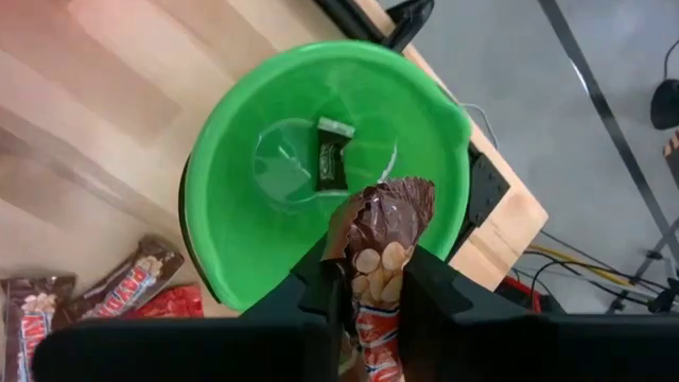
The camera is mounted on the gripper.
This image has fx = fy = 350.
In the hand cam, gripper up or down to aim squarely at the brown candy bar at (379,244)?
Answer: up
